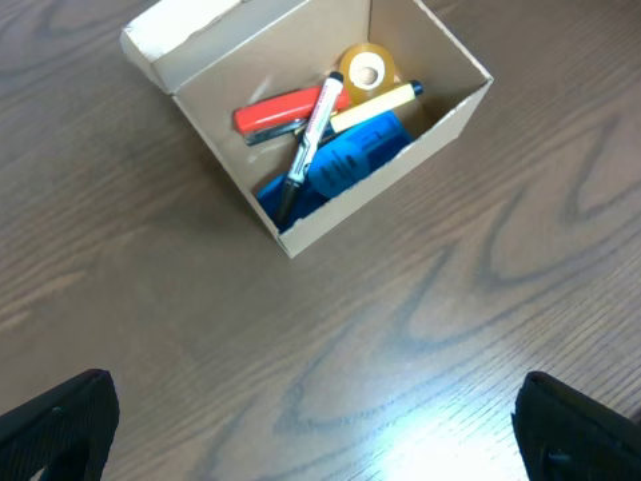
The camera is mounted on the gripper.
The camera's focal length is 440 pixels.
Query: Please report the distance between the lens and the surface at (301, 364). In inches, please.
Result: About 14.5 in
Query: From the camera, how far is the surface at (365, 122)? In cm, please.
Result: About 38.4 cm
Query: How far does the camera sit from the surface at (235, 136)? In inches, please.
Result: About 15.9 in
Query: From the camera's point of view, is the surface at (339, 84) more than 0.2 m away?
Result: Yes
